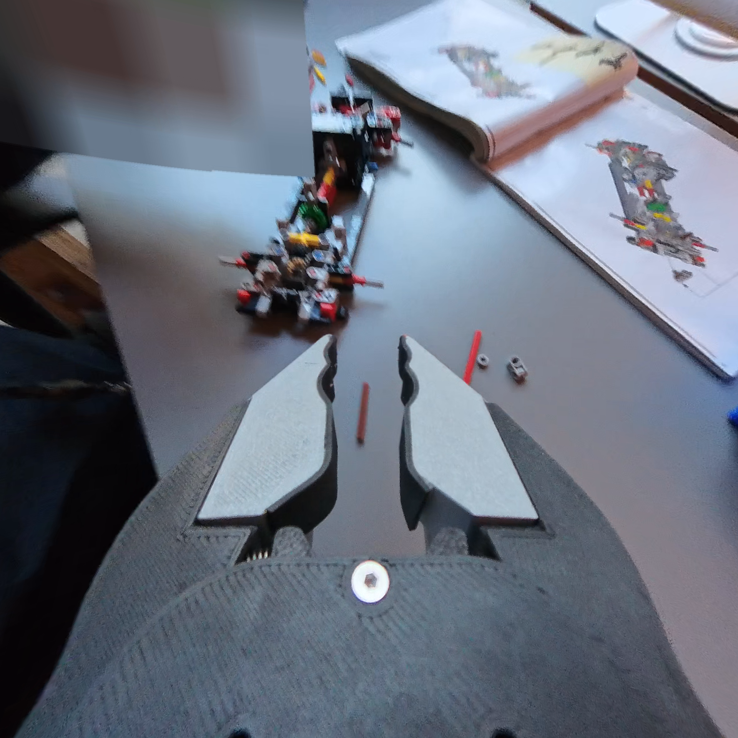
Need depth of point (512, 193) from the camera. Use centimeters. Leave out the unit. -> 27.8
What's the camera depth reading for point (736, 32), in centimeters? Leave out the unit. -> 25.9
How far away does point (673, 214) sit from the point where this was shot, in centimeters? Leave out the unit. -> 26.1
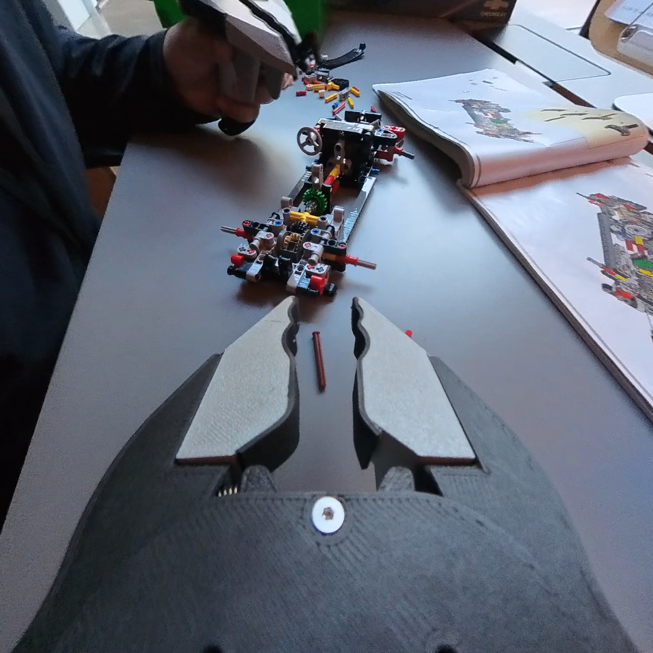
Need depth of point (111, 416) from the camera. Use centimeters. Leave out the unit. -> 17.0
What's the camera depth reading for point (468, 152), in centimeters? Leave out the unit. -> 25.3
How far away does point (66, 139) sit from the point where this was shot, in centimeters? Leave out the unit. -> 24.7
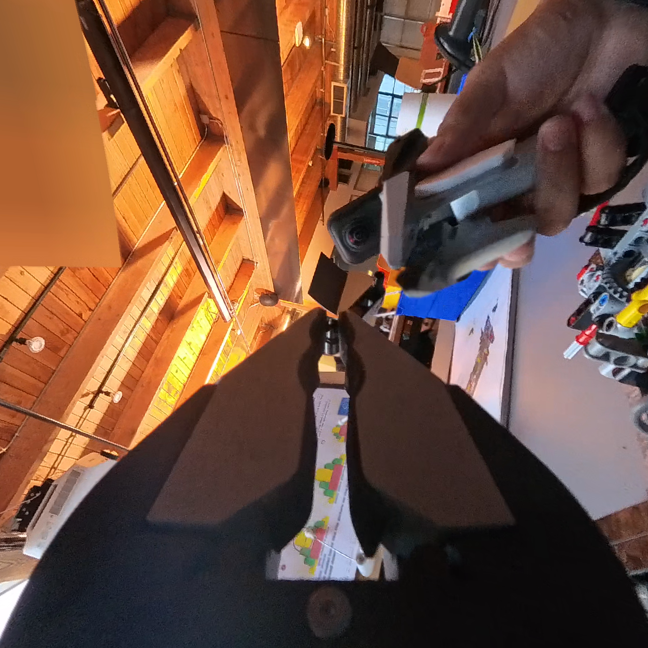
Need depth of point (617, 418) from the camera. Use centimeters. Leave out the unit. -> 18.2
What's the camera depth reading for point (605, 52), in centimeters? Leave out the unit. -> 18.8
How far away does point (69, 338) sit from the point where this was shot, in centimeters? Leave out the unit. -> 350.8
